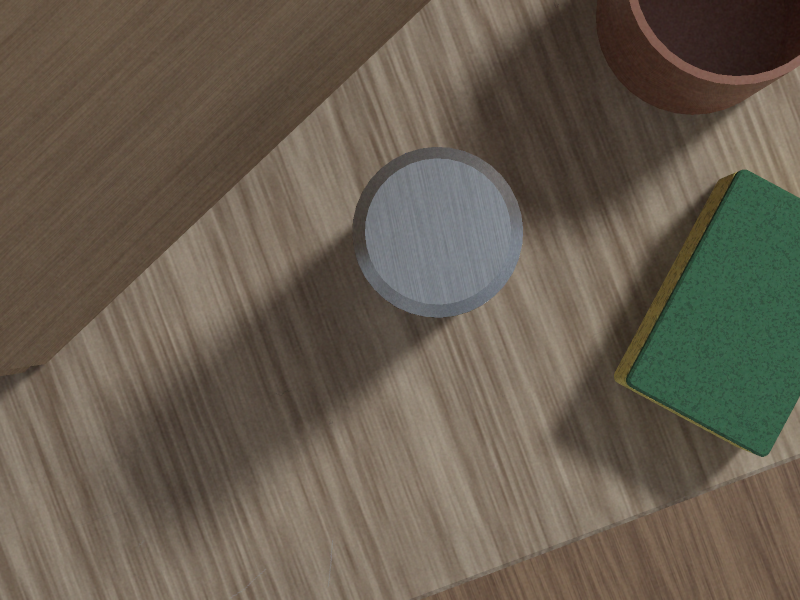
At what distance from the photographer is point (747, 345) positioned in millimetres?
565

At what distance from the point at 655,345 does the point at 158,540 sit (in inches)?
8.22

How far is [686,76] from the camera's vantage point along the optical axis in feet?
1.74

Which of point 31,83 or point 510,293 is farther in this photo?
point 510,293

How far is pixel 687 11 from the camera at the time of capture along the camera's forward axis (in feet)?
1.97

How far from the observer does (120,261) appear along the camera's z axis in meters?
0.54

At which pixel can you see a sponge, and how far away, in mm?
(728,319), 565 mm

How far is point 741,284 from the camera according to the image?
56.5cm

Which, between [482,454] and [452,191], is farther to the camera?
[482,454]

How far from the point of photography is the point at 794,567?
1302mm

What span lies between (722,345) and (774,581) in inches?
31.32

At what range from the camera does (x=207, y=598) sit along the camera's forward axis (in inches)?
23.73

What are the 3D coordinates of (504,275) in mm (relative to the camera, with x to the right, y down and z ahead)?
(32, -8, 472)

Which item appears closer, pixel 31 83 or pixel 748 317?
pixel 31 83

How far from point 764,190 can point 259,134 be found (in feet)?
0.61

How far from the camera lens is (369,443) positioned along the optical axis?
0.60 m

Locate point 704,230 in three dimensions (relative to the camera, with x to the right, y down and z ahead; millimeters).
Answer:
(114, -26, 573)

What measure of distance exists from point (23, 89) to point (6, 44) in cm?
2.9
